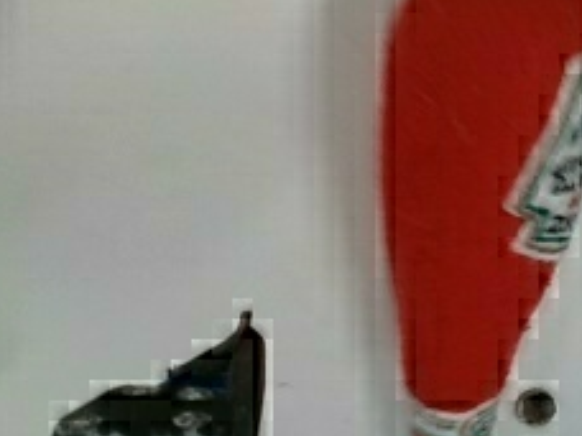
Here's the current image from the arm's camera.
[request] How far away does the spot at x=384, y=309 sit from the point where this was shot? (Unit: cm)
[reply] 28.6
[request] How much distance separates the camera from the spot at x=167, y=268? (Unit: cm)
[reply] 29.3
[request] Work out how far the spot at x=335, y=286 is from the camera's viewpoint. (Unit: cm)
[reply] 28.7
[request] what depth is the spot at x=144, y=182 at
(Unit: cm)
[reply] 29.6
